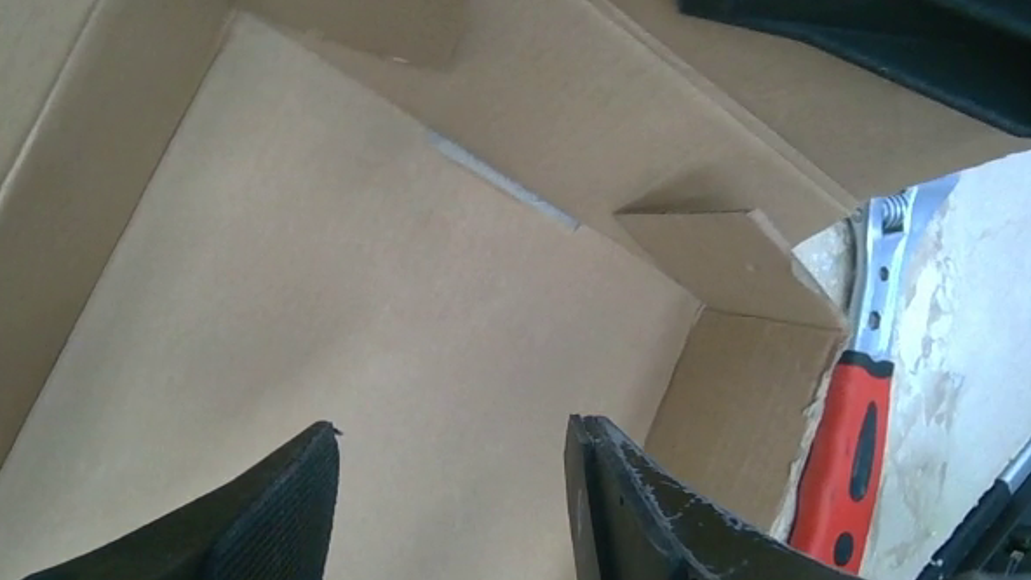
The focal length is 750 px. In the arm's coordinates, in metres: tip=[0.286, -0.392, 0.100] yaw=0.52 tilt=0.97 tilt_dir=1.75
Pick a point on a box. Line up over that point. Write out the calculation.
Box: pixel (242, 161)
Going straight down, the gripper lands at: (352, 399)
Error right in the image ≈ -0.033 m
Error up in the image ≈ 0.067 m
Image right, in the arm's axes = (cos(yaw), sin(yaw)) = (cos(0.52), sin(0.52)) = (0.868, 0.497)
Image up, in the arm's axes = (-sin(yaw), cos(yaw)) = (-0.497, 0.868)
Move = error right · image right + error up · image up = -0.033 · (0.868, 0.497) + 0.067 · (-0.497, 0.868) = (-0.062, 0.042) m
New position = tip + move = (0.286, -0.392) + (-0.062, 0.042) = (0.224, -0.350) m
Distance to move = √((-0.062)² + 0.042²) = 0.075 m
Already lined up (within 0.02 m)? 0.075 ≥ 0.02, so no
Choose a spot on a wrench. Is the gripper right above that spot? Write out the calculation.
Wrench: pixel (842, 469)
Going straight down, the gripper lands at: (352, 399)
Error right in the image ≈ 0.198 m
Error up in the image ≈ -0.034 m
Image right, in the arm's axes = (cos(yaw), sin(yaw)) = (cos(0.52), sin(0.52)) = (0.868, 0.497)
Image up, in the arm's axes = (-sin(yaw), cos(yaw)) = (-0.497, 0.868)
Move = error right · image right + error up · image up = 0.198 · (0.868, 0.497) + (-0.034) · (-0.497, 0.868) = (0.189, 0.069) m
New position = tip + move = (0.286, -0.392) + (0.189, 0.069) = (0.475, -0.323) m
Distance to move = √(0.189² + 0.069²) = 0.201 m
Lined up (within 0.02 m)? 0.201 ≥ 0.02, so no
